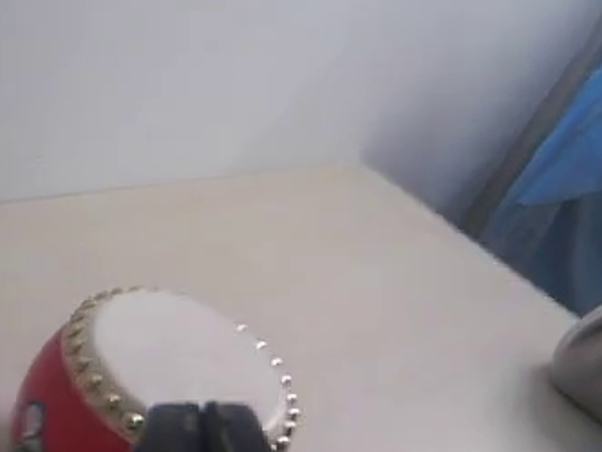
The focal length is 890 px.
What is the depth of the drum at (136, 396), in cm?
46.0
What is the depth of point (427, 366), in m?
0.748
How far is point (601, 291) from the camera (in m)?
1.831
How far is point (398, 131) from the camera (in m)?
1.125
